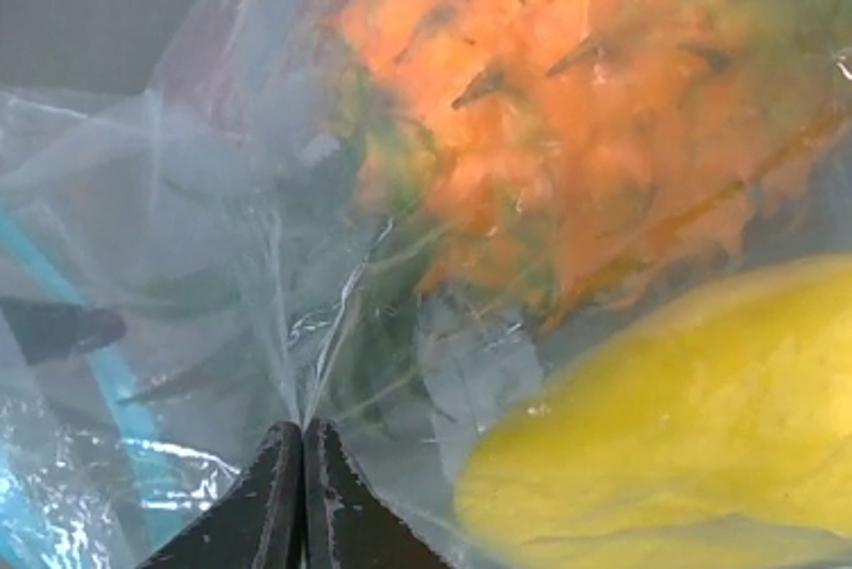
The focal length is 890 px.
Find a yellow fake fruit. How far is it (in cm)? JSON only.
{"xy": [796, 409], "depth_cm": 18.5}
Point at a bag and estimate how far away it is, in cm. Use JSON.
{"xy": [524, 171], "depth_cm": 19.1}
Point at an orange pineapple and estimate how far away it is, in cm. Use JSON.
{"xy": [615, 37], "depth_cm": 18.6}
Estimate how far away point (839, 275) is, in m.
0.187
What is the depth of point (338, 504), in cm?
10.4
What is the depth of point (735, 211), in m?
0.193
